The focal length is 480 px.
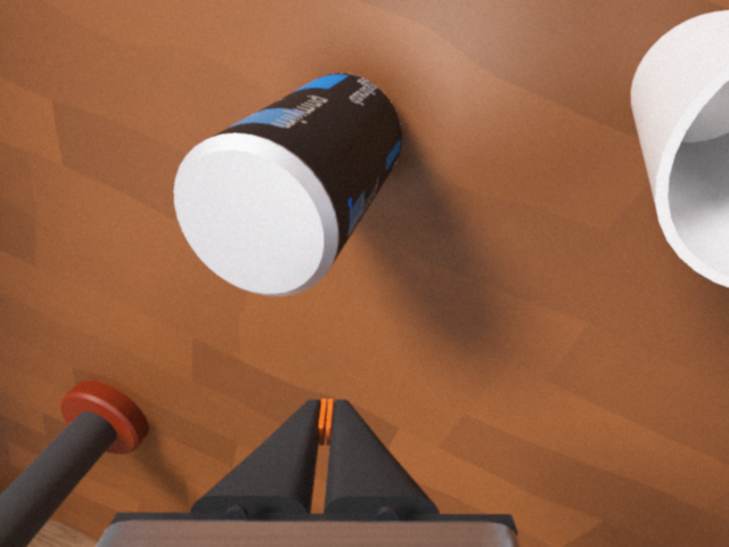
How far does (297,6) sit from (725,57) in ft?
0.633

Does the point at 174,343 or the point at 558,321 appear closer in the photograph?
the point at 558,321

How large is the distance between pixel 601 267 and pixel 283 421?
0.975ft

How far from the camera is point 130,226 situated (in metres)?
0.356

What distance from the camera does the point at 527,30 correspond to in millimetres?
223

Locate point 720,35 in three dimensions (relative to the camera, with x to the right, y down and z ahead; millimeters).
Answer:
(108, -72, 144)

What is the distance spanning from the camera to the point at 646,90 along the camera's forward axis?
18.4cm

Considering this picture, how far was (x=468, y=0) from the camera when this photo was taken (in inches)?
8.77

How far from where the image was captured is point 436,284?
12.22 inches

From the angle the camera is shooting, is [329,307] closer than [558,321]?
No

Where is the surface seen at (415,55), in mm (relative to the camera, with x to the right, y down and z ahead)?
(26, -111, 241)

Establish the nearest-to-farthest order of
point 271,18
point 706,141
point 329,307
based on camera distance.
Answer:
point 706,141, point 271,18, point 329,307

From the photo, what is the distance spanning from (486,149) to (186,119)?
0.184 meters

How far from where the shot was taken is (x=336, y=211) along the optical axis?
16.7 cm

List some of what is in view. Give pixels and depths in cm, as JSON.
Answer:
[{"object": "can", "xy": [288, 184], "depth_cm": 16.0}]

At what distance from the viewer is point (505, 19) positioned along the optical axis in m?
0.223

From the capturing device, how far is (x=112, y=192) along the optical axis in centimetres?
34.3
